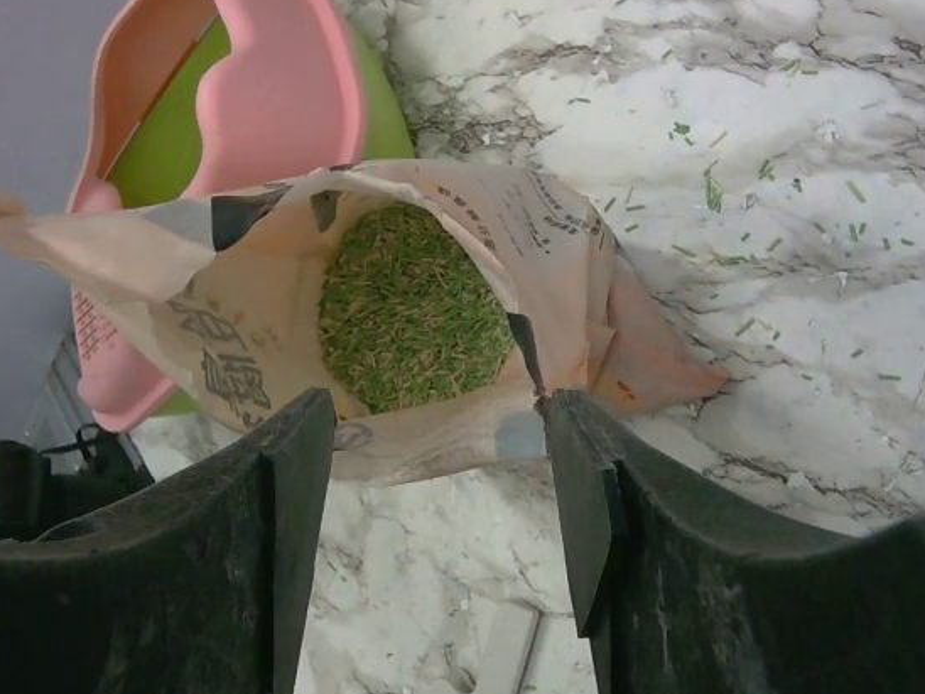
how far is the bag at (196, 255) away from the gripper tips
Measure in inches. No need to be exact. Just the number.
3
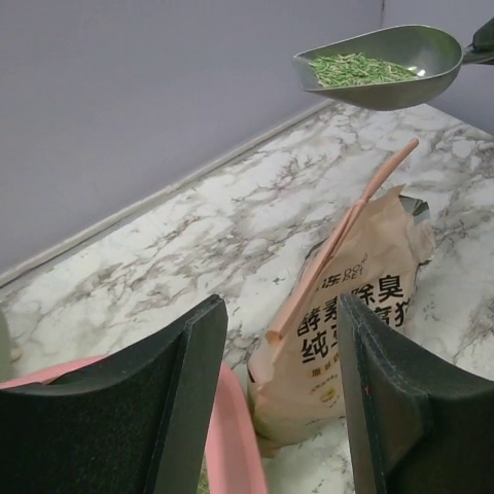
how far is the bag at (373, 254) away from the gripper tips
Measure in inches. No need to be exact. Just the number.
7
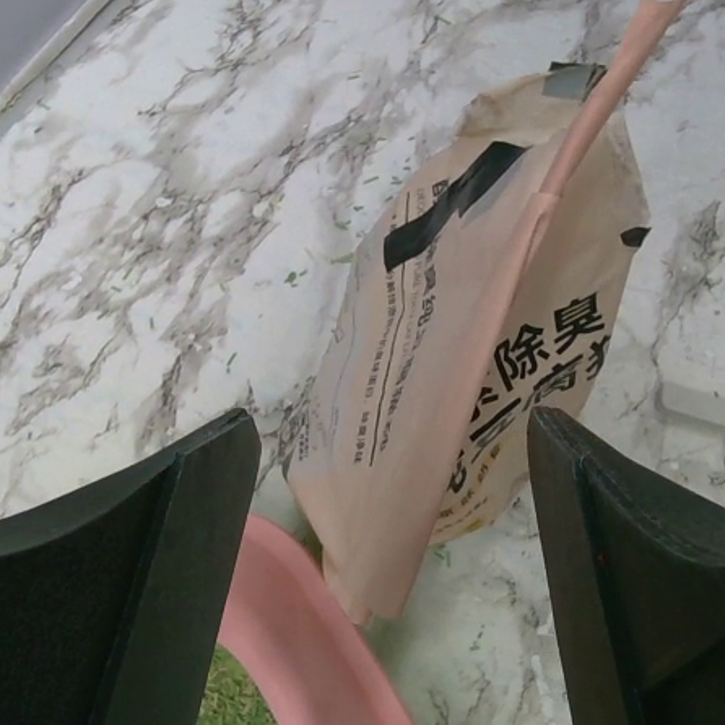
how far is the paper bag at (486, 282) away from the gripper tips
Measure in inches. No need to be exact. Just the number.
2
